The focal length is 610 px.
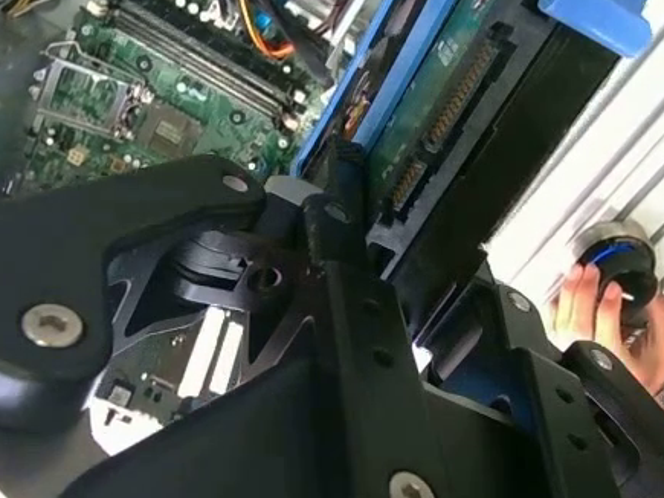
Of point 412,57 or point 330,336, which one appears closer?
point 330,336

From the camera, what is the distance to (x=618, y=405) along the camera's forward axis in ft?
0.346

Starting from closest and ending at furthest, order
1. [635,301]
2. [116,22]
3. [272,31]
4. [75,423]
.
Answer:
[75,423]
[272,31]
[116,22]
[635,301]

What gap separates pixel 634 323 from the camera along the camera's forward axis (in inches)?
19.32

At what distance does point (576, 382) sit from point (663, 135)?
43.8 centimetres

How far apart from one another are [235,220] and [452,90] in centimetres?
4.9

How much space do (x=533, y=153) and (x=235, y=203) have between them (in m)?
0.057

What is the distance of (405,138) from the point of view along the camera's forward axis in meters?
0.131

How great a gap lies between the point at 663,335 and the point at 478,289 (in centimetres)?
44.4

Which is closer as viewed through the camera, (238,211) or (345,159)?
(238,211)

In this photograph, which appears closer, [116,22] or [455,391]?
[455,391]

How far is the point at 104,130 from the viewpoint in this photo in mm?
455

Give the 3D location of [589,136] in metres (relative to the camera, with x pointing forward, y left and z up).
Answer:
(0.464, -0.202, 0.088)

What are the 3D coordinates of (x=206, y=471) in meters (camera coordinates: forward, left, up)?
(0.064, 0.013, -0.023)

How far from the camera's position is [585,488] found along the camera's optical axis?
0.075 m

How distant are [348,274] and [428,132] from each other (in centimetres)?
4.0

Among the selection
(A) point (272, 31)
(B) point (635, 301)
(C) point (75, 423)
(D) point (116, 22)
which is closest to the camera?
(C) point (75, 423)

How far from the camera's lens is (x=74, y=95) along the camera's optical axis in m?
0.447

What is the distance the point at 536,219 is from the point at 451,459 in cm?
45.6

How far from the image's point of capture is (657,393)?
1.785ft

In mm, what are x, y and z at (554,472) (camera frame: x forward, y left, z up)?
(76, -28, -28)

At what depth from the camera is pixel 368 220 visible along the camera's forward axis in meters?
0.129

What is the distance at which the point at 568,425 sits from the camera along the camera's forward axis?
8.5 cm
